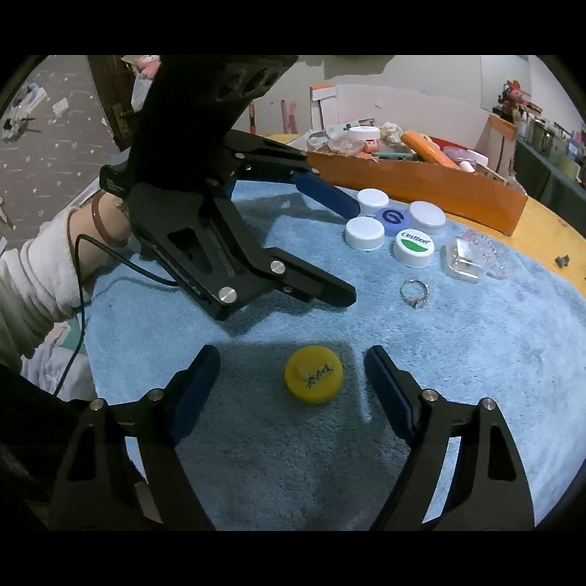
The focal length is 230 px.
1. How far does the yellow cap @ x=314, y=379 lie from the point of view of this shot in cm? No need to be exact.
About 10 cm.
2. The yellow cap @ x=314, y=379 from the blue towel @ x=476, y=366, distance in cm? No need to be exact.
It comes to 10 cm.
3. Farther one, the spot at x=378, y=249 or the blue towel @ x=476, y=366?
The spot at x=378, y=249 lies farther out.
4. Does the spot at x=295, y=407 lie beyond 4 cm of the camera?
Yes
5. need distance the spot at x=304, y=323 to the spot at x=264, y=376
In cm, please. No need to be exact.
The distance is about 4 cm.
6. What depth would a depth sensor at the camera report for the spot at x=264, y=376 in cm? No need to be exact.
Approximately 12 cm.
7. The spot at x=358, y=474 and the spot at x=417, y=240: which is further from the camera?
The spot at x=417, y=240 is farther.
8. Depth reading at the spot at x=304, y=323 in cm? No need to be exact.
14 cm.
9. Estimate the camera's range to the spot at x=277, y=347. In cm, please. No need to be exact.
I'd say 13 cm.
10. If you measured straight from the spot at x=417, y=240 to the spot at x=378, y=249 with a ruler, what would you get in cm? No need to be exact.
About 3 cm apart.
